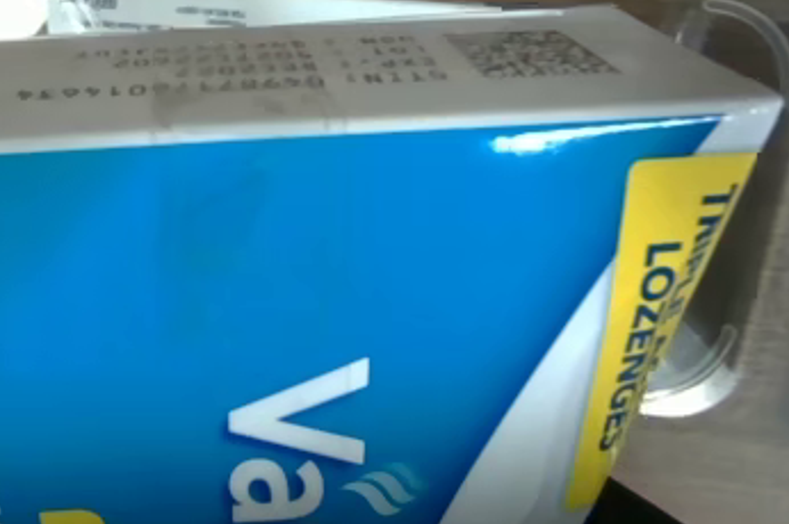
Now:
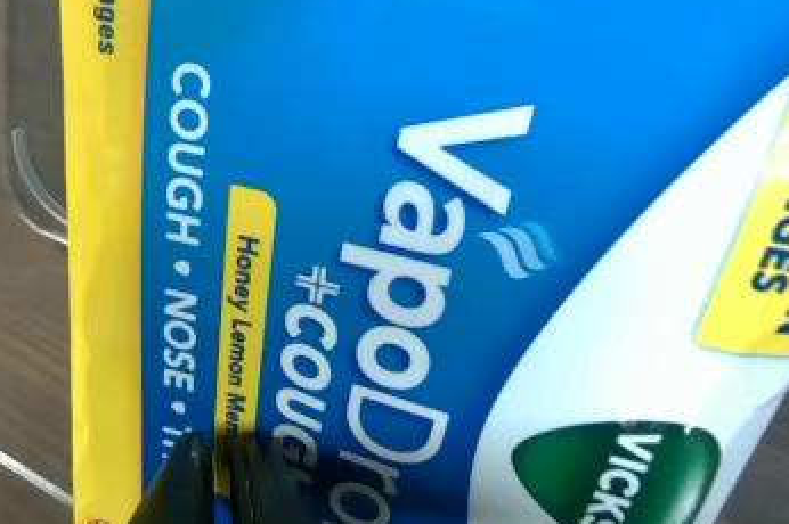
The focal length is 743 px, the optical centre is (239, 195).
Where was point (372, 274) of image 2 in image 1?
moved
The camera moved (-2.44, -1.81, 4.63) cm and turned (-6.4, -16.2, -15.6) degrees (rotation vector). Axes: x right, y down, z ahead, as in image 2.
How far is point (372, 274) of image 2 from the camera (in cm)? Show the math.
Match in image 1: it moved, so can't triangulate
Estimated depth ≈ 7.8 cm
